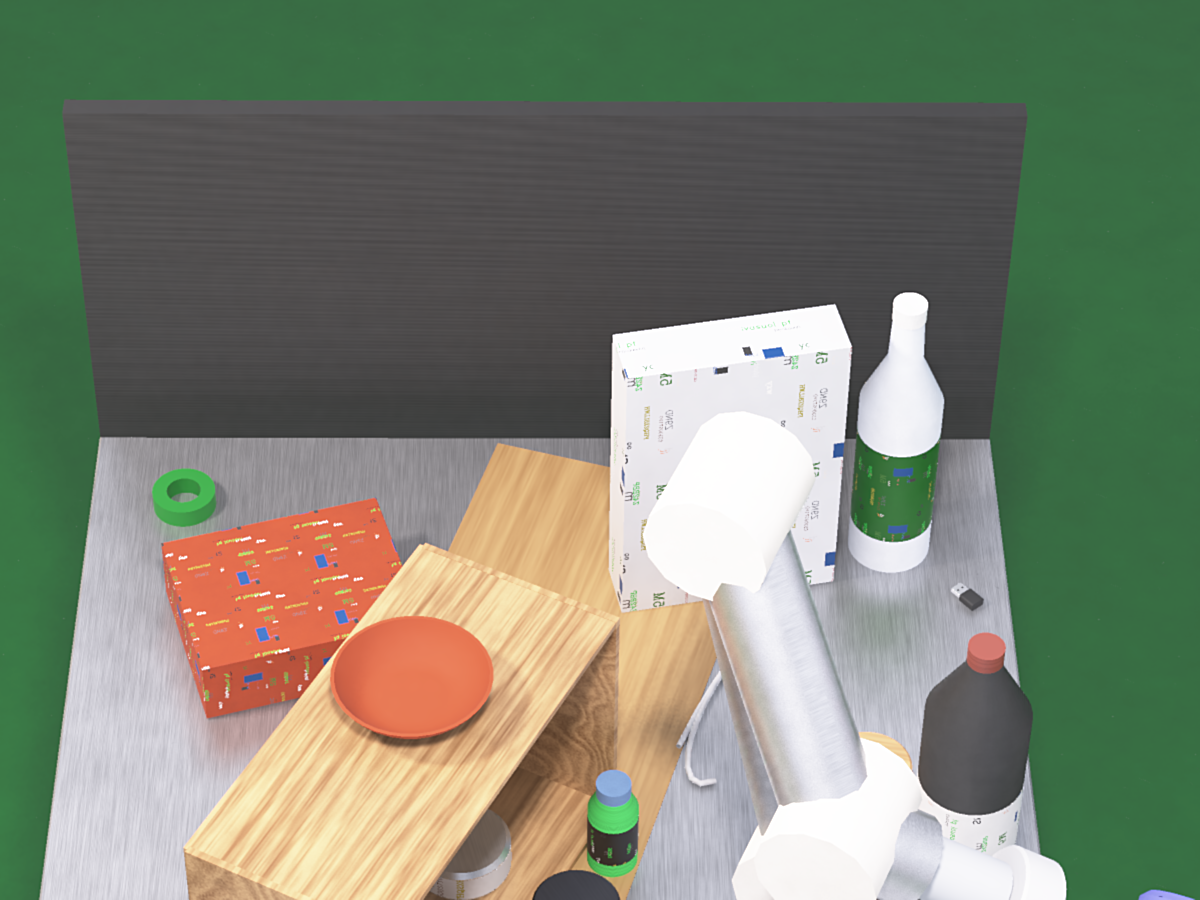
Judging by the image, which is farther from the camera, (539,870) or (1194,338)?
(1194,338)

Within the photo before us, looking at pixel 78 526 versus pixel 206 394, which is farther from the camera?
pixel 78 526

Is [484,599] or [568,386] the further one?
[568,386]

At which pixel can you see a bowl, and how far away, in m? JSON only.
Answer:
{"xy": [411, 676], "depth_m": 2.960}

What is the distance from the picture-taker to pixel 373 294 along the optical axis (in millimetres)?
3466

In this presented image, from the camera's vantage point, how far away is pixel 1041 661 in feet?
14.071

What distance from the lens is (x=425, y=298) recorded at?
11.386ft

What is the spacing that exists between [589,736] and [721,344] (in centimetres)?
36.0

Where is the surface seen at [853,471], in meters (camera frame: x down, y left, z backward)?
(0.020, -0.234, -3.357)

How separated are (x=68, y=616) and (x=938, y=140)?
56.88 inches

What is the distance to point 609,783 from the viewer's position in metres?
3.070

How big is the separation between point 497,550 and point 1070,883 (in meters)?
0.975

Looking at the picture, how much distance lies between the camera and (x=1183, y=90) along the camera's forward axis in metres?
5.069

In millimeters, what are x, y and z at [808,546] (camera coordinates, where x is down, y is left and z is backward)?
(89, -191, -3337)

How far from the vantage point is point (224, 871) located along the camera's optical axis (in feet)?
9.256

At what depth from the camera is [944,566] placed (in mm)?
3395

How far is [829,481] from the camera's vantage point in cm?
328.4

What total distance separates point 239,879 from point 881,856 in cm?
50.4
